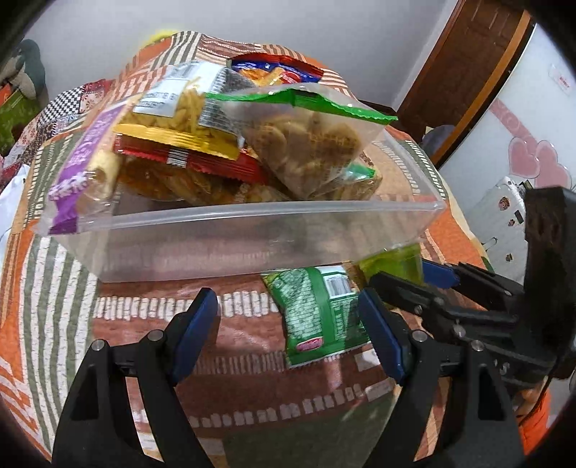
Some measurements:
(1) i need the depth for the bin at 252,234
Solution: About 10.6 cm.
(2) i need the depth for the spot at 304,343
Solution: About 11.0 cm.
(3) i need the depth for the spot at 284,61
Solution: About 13.5 cm.
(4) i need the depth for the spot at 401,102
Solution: About 176.6 cm.
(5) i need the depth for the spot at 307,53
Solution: About 120.7 cm.
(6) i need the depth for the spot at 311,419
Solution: About 9.3 cm.
